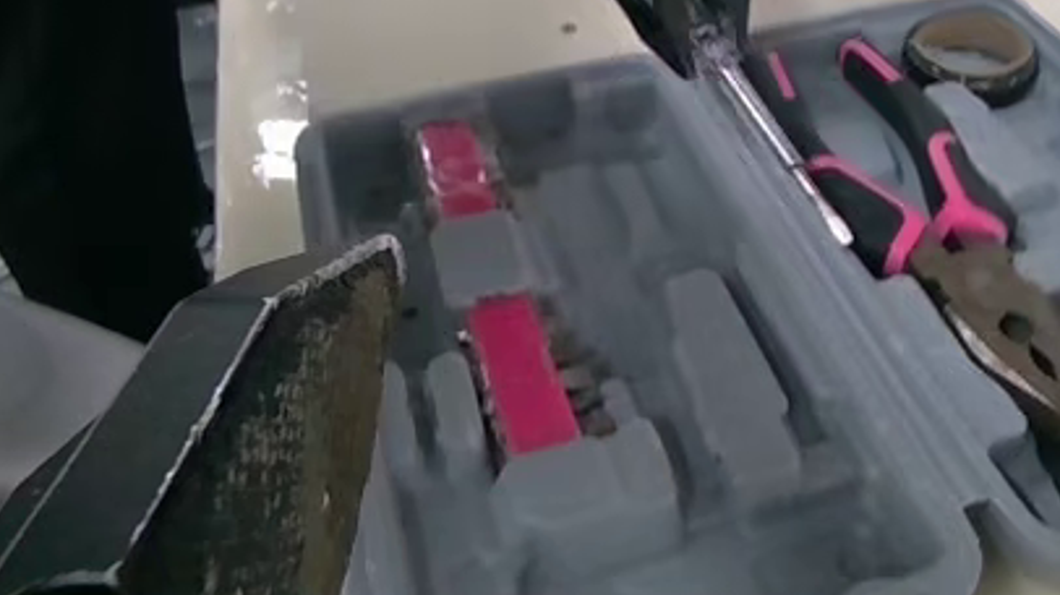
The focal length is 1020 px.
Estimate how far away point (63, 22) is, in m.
0.791
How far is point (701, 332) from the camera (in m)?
0.247
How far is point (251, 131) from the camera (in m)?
0.331
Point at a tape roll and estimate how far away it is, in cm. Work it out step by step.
Pixel: (969, 53)
Edge pixels: (914, 28), (1034, 72)
Apparent size = √((1034 - 914)² + (72 - 28)²) = 128 px
Physical size ≈ 4.1 cm
Distance = focal length × physical size / apparent size = 1020 × 4.1 / 128 = 32.7 cm
